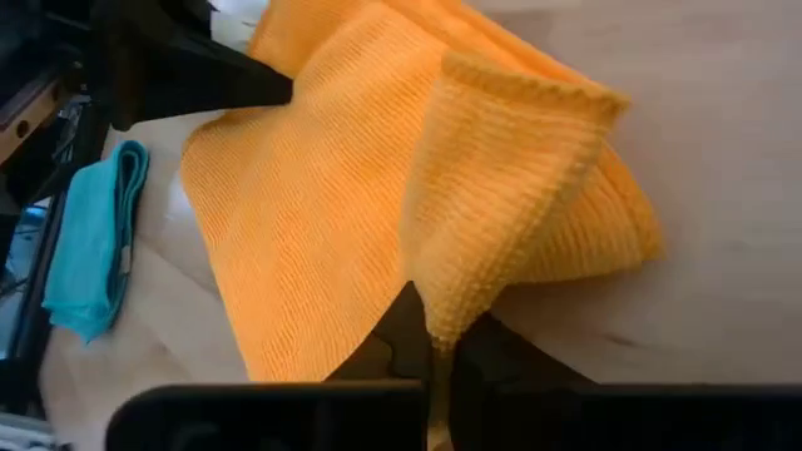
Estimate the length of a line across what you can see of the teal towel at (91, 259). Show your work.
True span ~ 15.3 cm
Edge pixels: (75, 332), (118, 144)
Apparent span = sqrt((118 - 75)**2 + (332 - 144)**2) = 193 px
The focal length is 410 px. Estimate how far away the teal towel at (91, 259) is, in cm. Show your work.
Distance from the camera = focal length * true span / apparent span = 410 * 15.3 / 193 = 32.5 cm
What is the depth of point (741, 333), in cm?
8.2
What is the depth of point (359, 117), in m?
0.155
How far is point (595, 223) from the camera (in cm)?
9.0
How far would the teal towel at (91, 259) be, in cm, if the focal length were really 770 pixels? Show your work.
Distance from the camera = focal length * true span / apparent span = 770 * 15.3 / 193 = 61.0 cm
